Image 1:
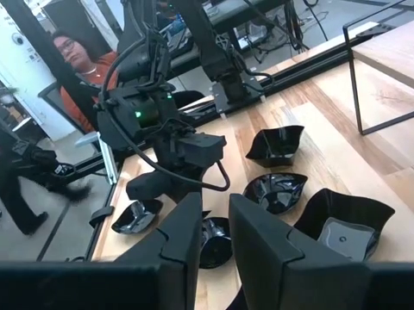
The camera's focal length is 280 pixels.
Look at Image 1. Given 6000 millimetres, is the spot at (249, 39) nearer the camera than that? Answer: Yes
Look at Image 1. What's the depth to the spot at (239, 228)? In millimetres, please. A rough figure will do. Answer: Roughly 92 millimetres.
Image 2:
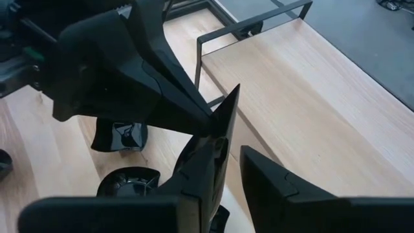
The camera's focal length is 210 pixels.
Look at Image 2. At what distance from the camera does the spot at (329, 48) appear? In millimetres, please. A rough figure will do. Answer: Estimated at 305 millimetres.
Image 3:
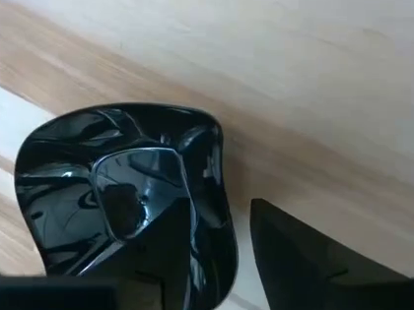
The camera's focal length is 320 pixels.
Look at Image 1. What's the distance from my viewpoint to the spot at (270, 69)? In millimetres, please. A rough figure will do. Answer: 850 millimetres, roughly.
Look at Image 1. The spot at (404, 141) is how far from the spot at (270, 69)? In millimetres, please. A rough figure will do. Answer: roughly 491 millimetres
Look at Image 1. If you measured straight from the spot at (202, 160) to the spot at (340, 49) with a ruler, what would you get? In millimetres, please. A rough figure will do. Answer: About 597 millimetres, straight-line.
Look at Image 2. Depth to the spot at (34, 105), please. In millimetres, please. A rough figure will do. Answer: 396 millimetres.
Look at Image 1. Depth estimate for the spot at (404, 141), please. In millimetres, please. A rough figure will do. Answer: 430 millimetres from the camera.
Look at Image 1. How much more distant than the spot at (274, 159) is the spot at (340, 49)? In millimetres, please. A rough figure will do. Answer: About 273 millimetres.
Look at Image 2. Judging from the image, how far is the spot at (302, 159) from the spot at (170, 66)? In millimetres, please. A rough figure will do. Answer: 170 millimetres
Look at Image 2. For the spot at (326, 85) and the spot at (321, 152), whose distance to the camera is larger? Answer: The more distant is the spot at (326, 85).
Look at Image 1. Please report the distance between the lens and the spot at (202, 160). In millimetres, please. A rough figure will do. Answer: The camera is 375 millimetres from the spot at (202, 160).
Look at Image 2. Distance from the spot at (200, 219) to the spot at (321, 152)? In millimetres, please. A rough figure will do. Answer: Roughly 207 millimetres in a straight line.
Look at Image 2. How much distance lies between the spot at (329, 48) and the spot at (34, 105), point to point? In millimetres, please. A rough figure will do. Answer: Straight line: 522 millimetres.
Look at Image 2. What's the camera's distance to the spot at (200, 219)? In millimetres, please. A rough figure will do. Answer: It's about 59 millimetres away.
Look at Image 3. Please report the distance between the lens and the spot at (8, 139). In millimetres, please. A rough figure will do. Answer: It's 159 millimetres away.
